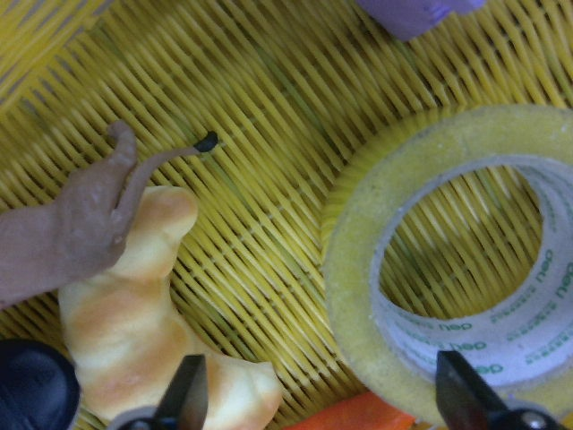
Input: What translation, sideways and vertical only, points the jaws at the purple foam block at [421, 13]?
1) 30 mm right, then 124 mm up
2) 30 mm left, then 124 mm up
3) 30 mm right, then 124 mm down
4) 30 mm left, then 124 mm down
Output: 1
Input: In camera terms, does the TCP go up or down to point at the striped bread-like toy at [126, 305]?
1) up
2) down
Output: 1
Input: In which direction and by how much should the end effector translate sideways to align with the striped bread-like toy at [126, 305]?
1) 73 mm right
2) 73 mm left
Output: 2
